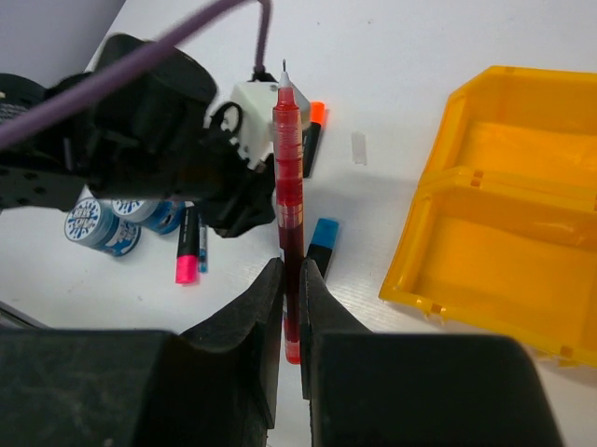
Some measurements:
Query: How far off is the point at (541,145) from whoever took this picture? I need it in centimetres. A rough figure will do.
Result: It's 37 centimetres away.
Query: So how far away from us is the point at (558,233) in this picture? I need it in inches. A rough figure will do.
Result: Close to 13 inches.
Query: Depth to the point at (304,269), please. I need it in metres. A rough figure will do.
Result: The camera is 0.13 metres from the point at (304,269).
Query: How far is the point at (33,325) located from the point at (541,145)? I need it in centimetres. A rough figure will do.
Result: Roughly 70 centimetres.
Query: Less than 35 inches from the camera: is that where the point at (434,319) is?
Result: yes
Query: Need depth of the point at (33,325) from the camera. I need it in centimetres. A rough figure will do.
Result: Close to 53 centimetres.
